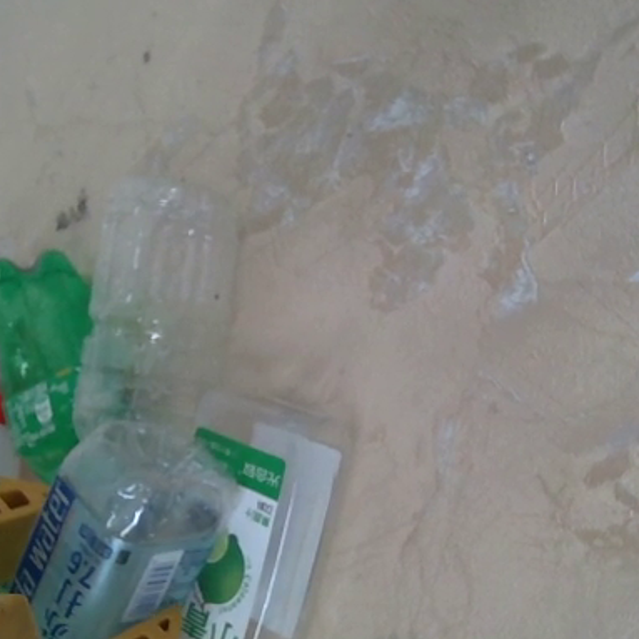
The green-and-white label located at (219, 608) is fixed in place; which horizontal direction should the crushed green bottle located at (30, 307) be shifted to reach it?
Right.

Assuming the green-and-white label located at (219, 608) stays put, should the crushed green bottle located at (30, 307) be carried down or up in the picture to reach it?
Down.

